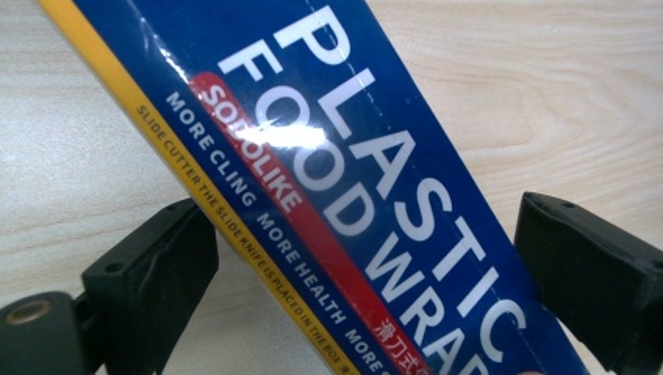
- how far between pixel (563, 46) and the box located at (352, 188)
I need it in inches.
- 5.9 inches
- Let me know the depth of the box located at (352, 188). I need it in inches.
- 2.5 inches
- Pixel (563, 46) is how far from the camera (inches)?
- 6.0 inches
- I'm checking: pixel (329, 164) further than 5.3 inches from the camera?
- Nope
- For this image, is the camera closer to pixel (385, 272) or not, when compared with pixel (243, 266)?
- Yep
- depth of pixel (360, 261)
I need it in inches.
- 2.5 inches
